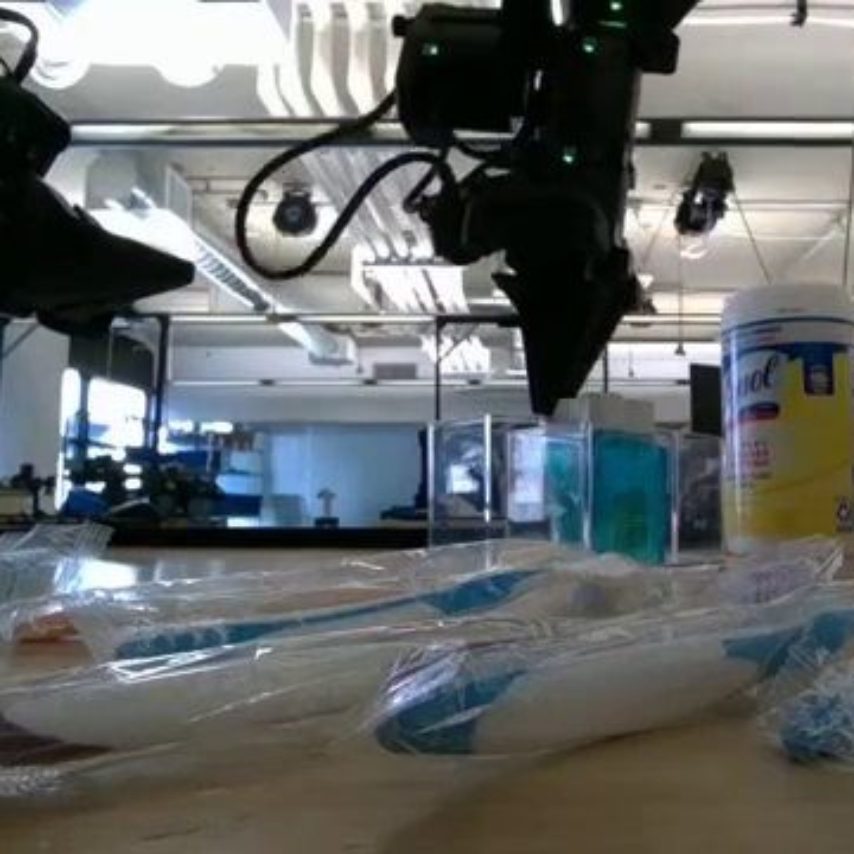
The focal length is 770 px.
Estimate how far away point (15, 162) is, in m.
0.396
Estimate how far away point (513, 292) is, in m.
0.405
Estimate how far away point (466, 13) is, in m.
0.438
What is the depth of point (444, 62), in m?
0.416
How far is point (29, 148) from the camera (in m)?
0.400
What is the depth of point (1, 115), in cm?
37.5
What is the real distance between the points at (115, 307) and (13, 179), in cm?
8.4
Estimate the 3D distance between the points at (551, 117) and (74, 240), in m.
0.248
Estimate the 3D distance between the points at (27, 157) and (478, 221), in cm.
24.7
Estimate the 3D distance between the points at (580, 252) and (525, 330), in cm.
7.3
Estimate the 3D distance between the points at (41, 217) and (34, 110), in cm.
6.4
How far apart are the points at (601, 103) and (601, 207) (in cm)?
5.4
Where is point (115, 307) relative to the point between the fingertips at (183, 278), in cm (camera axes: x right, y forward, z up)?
-3.9, 0.8, -1.3
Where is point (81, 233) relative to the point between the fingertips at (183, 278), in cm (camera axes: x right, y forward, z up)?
-4.1, -1.9, 1.8
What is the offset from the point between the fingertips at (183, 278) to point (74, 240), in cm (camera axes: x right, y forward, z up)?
-4.6, -1.6, 1.6
